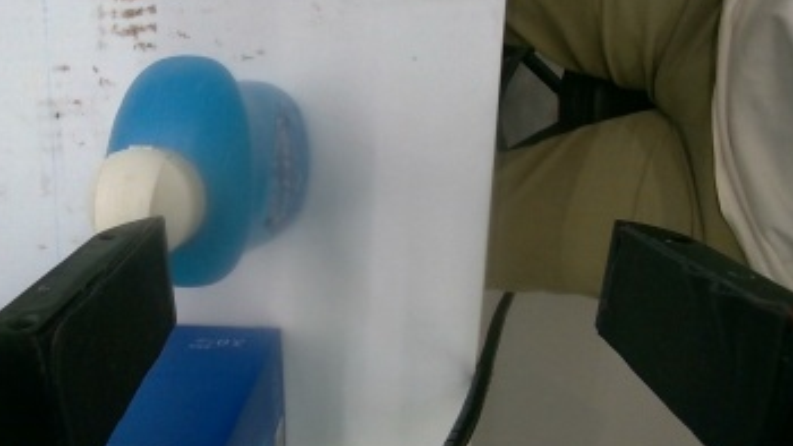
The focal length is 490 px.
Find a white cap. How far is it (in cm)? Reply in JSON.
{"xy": [148, 198], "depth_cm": 13.7}
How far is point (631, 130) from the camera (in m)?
0.430
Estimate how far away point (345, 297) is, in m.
0.337
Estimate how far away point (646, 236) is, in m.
0.085
